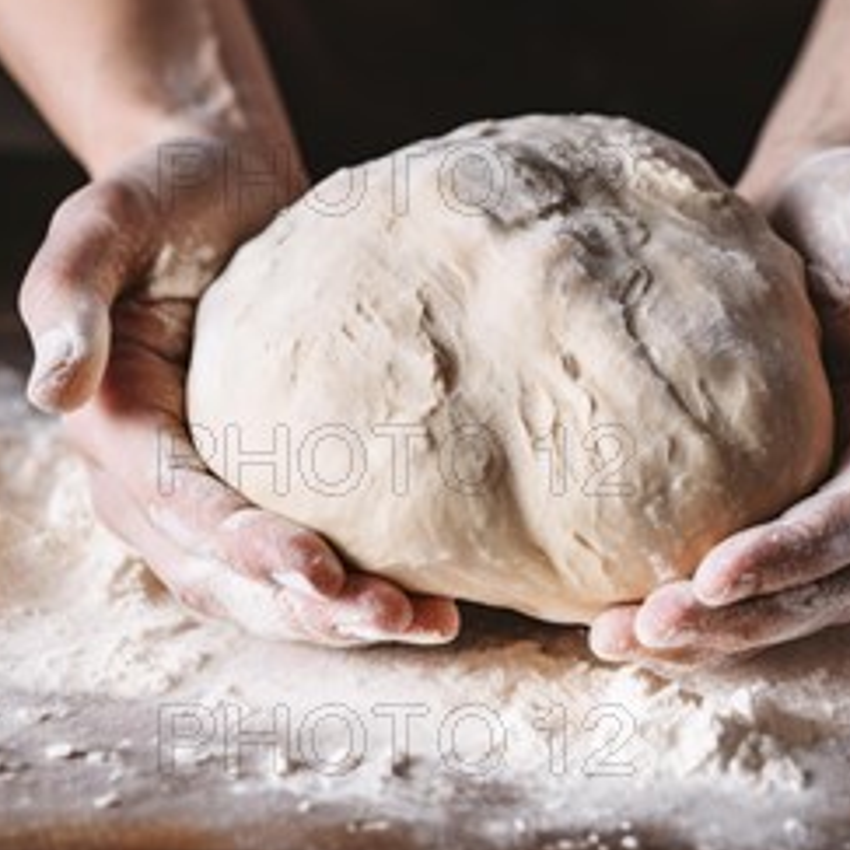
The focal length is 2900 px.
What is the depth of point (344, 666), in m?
0.917
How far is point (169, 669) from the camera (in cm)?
91.6
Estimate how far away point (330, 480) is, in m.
0.905
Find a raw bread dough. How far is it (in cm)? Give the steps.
Pixel: (515, 362)
Edges: (194, 362), (823, 376)
Size in pixels = sqrt((823 - 194)^2 + (376 - 362)^2) = 629 px
True size ≈ 20.0 cm
Distance from the camera = focal length * true size / size in pixels = 2900 * 20.0 / 629 = 92.2 cm
